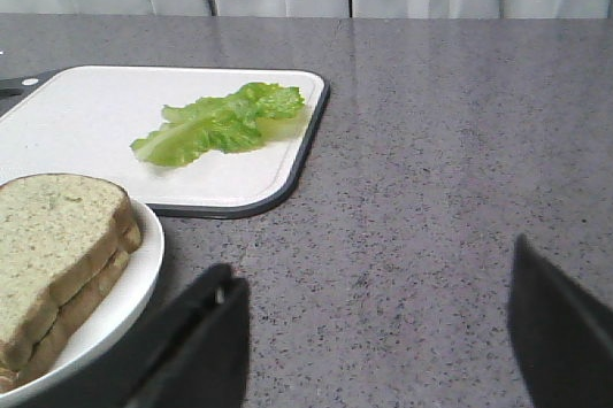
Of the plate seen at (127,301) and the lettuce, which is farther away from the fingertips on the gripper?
The lettuce.

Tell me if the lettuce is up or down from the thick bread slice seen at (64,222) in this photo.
Up.

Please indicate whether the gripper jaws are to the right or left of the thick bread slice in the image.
Right.

